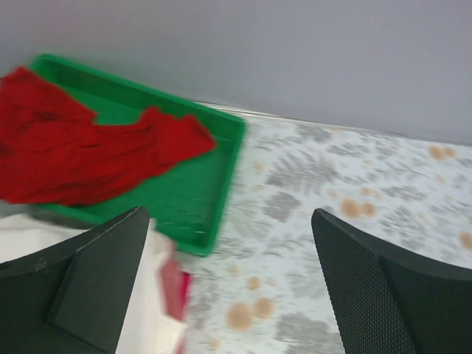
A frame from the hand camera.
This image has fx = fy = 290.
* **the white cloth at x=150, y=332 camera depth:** 12.7 inches
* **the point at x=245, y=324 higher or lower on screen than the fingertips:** lower
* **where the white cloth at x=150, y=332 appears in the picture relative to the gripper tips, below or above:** below
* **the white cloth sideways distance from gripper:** left by 3.5 inches
